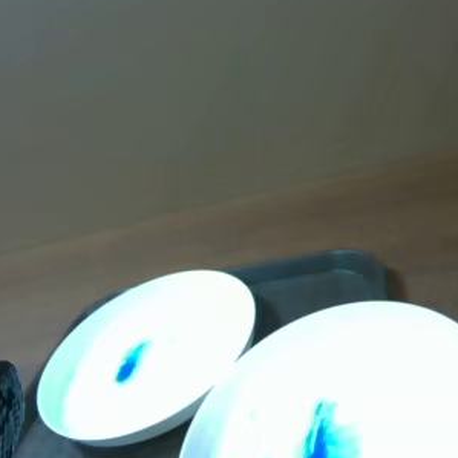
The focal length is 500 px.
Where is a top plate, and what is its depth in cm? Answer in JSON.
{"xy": [134, 368], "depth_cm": 40.3}
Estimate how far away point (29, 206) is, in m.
0.707
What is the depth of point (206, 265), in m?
0.526
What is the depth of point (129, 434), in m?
0.322
